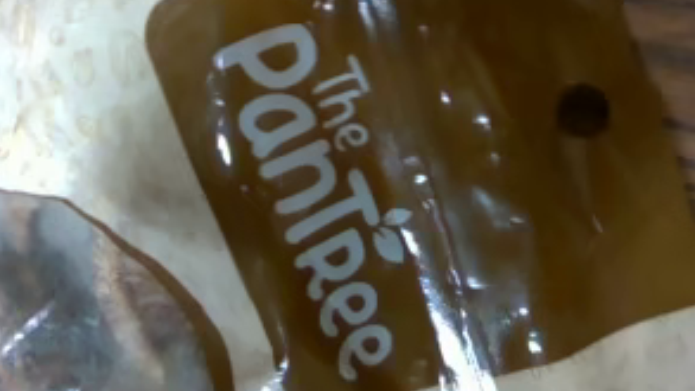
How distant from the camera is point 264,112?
12.0 centimetres

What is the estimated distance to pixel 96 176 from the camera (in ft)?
0.422

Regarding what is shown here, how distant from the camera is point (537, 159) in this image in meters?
0.118

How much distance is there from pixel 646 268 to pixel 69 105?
9.6cm

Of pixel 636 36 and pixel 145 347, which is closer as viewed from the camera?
pixel 636 36

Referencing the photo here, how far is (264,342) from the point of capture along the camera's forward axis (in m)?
0.133

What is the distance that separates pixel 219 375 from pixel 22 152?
5.1 cm

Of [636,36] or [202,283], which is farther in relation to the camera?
[202,283]

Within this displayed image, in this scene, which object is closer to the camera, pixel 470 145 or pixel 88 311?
pixel 470 145

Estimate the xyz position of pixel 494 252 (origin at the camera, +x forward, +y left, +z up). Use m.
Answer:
(0.122, -0.023, -0.009)

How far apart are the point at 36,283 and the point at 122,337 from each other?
2.1 centimetres

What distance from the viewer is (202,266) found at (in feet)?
0.428

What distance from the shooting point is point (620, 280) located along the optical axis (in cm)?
12.2

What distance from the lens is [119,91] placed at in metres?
0.123

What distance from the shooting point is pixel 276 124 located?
120mm

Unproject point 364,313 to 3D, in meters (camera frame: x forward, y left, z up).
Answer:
(0.128, -0.003, -0.019)

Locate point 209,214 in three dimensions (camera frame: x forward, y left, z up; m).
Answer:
(0.127, 0.022, -0.003)

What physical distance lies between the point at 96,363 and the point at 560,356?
0.271ft

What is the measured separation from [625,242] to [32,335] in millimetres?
108

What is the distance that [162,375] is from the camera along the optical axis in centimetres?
14.0

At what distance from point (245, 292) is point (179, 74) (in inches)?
1.48
